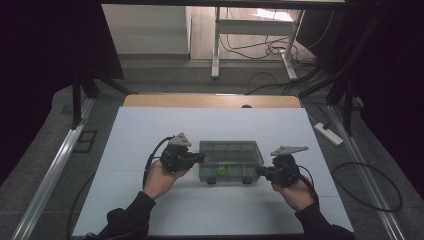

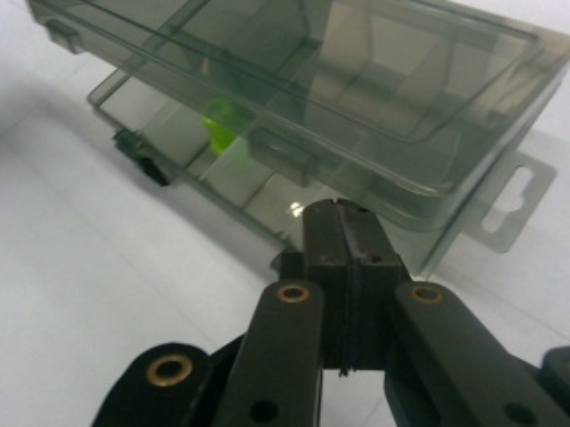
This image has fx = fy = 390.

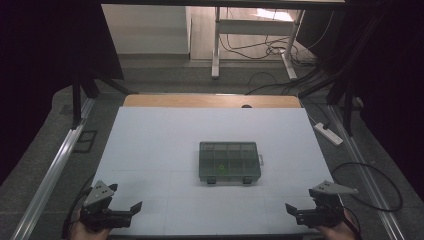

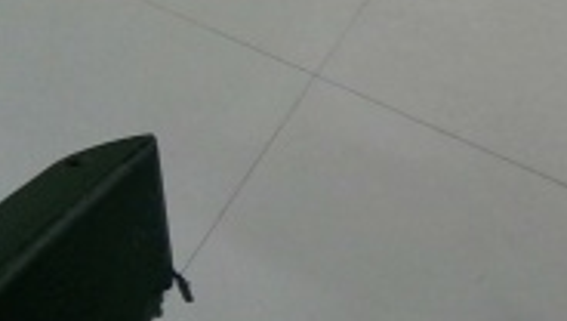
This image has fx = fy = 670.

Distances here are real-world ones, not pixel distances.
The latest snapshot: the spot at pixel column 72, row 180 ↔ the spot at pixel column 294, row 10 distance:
138 mm
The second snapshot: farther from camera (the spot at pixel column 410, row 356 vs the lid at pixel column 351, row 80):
the lid at pixel column 351, row 80
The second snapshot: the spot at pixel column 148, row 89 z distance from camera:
237 mm
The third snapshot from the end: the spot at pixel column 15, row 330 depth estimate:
212 mm
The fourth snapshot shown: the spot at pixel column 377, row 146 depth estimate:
184 mm
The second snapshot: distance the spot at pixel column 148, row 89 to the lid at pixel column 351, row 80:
122 mm
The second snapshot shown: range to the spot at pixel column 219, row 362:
62 mm
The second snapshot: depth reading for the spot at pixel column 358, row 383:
160 mm
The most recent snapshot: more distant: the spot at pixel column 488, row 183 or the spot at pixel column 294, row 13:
the spot at pixel column 294, row 13
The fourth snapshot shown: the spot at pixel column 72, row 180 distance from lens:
85 mm
